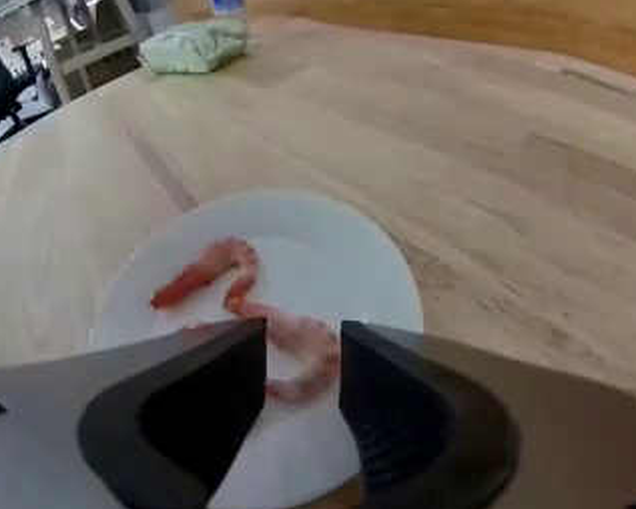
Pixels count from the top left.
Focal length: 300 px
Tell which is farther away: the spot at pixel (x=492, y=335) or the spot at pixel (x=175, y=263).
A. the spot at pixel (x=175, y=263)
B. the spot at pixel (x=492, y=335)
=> A
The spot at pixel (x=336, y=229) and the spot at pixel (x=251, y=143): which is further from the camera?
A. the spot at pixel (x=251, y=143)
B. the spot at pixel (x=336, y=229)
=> A
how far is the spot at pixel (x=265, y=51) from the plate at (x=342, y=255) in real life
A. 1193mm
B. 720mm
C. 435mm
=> C
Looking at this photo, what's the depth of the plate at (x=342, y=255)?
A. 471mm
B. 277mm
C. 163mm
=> C
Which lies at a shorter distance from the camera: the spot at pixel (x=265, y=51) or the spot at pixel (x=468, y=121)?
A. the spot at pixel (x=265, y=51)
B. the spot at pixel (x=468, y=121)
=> B
